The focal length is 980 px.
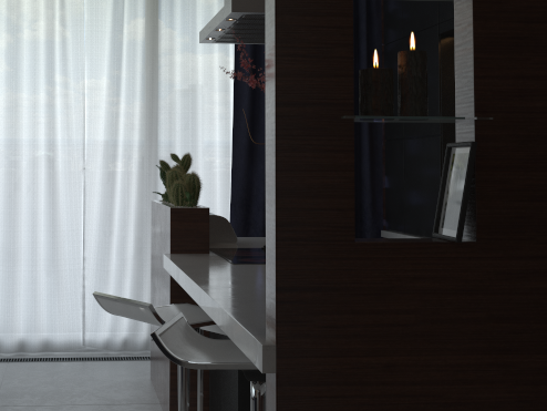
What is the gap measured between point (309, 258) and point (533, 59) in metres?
0.68

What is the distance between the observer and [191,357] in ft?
8.74

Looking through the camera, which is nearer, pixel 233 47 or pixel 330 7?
pixel 330 7

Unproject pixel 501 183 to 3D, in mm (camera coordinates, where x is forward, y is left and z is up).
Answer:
(2255, -502, 53)

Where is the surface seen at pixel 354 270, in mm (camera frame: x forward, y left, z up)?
(2194, -174, -140)

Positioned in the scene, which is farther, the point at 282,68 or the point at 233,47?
the point at 233,47

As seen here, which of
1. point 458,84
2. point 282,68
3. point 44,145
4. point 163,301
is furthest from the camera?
point 44,145

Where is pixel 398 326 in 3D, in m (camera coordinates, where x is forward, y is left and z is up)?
(2.22, -0.27, -0.26)

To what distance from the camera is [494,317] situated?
226 cm

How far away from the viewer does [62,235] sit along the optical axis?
6.01 metres

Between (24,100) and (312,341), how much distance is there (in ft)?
13.8

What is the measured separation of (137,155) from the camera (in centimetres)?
611

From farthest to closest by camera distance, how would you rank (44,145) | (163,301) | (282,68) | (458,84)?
(44,145)
(163,301)
(458,84)
(282,68)

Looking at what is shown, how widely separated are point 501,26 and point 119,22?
4.05m

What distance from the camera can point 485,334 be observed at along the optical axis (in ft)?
7.41

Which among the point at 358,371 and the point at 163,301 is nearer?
the point at 358,371

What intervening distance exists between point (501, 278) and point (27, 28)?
438 cm

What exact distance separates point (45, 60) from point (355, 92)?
78.2 inches

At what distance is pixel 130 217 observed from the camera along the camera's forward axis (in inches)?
240

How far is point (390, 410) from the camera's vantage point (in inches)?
87.4

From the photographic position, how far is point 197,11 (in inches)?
242

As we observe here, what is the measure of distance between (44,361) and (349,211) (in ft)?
13.1

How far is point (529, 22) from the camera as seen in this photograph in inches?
88.8
